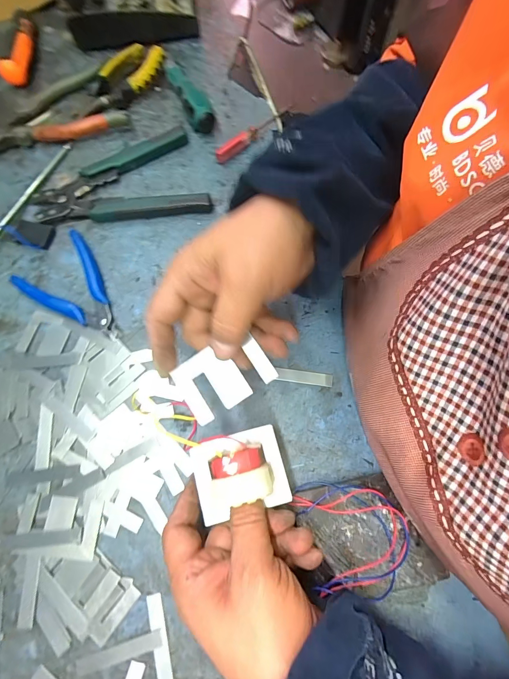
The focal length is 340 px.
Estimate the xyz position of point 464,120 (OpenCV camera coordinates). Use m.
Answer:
(0.112, -0.117, 0.181)

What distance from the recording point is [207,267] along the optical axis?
22.0 cm

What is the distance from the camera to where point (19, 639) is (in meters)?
0.260

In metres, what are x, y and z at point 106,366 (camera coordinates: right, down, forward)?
(-0.139, 0.025, 0.317)

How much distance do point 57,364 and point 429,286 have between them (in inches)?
12.42

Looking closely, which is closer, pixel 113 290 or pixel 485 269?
pixel 485 269

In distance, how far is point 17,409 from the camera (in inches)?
12.05

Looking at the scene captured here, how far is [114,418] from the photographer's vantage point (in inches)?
11.90

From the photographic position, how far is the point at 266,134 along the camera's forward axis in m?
0.399

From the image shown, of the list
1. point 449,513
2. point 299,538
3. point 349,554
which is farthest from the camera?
point 349,554

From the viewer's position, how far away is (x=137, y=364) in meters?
0.317

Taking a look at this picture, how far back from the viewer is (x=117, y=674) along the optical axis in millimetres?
252

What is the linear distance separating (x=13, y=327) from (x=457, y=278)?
1.246 ft

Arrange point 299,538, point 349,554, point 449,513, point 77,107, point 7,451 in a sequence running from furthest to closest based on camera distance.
point 77,107 → point 7,451 → point 349,554 → point 299,538 → point 449,513

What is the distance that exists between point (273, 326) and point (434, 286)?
0.109 m

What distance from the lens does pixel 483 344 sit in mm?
177

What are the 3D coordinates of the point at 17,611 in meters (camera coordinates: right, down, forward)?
(-0.186, 0.214, 0.265)

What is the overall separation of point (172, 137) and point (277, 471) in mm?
371

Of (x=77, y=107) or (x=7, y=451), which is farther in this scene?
(x=77, y=107)

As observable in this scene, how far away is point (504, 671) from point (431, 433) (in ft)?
0.670

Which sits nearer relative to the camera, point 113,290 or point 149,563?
point 149,563

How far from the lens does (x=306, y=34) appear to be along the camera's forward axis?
1689 millimetres

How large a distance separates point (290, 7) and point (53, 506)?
96.59 inches
